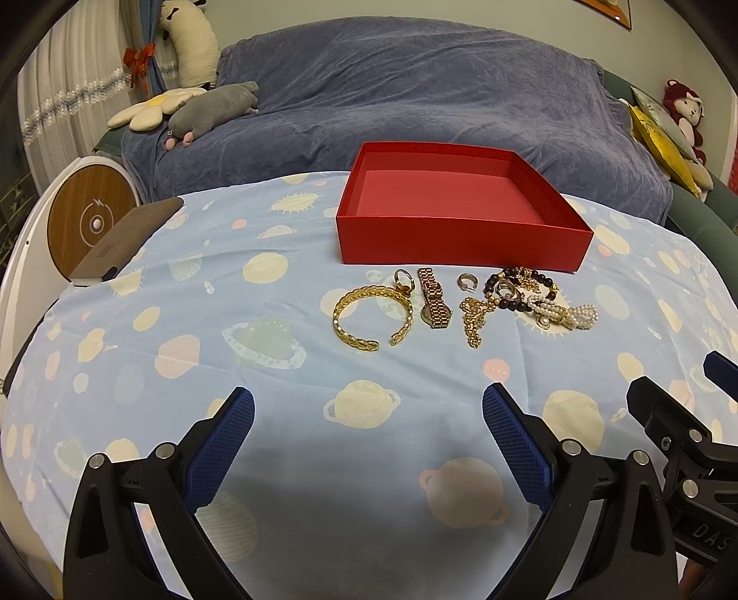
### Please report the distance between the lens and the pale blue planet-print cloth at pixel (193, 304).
Its depth is about 229 millimeters.

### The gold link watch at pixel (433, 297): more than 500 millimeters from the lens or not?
Nope.

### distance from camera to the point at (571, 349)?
Approximately 182 millimeters.

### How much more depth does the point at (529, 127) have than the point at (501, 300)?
by 515 millimeters

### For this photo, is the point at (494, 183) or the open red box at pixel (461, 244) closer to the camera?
Looks like the open red box at pixel (461, 244).

